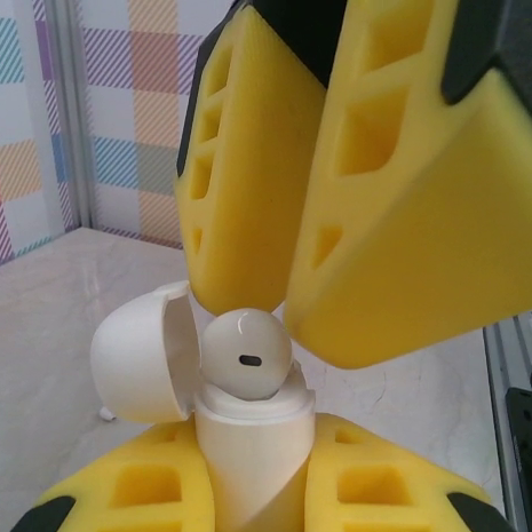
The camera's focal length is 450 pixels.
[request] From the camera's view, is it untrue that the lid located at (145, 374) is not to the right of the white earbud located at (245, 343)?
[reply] No
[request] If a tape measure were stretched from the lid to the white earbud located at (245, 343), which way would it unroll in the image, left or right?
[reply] Right
